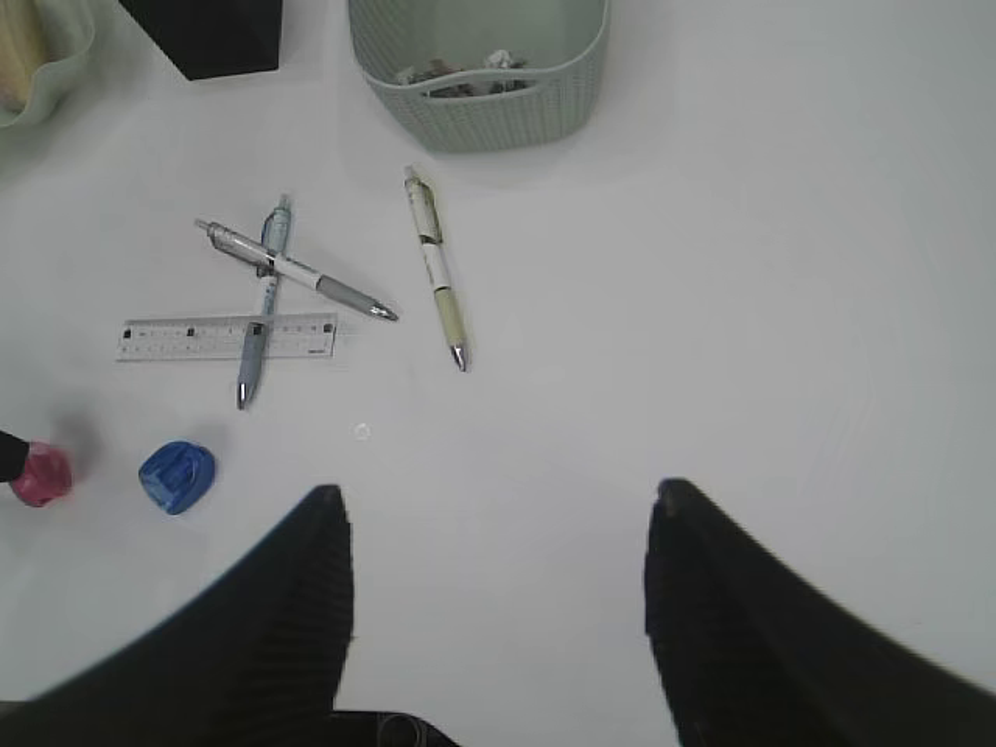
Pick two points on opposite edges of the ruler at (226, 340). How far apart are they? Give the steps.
Physical span ≈ 2.8 cm
Endpoints: (226, 318), (227, 359)
Apparent span = √((227 - 226)² + (359 - 318)²) = 41 px
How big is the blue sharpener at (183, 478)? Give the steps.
Physical span ≈ 3.8 cm
Endpoints: (157, 452), (201, 496)
Apparent span = √((201 - 157)² + (496 - 452)²) = 62 px
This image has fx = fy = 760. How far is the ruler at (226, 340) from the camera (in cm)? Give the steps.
Distance from the camera = focal length × physical span / apparent span = 760 × 2.8 / 41 = 51.9 cm
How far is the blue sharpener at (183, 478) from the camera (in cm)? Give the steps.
Distance from the camera = focal length × physical span / apparent span = 760 × 3.8 / 62 = 46.6 cm
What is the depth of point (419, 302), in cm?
49.2
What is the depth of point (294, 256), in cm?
51.9
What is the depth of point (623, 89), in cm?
51.4
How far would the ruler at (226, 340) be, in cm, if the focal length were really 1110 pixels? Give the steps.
Distance from the camera = focal length × physical span / apparent span = 1110 × 2.8 / 41 = 75.8 cm
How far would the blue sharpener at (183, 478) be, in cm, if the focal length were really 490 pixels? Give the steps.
Distance from the camera = focal length × physical span / apparent span = 490 × 3.8 / 62 = 30.0 cm
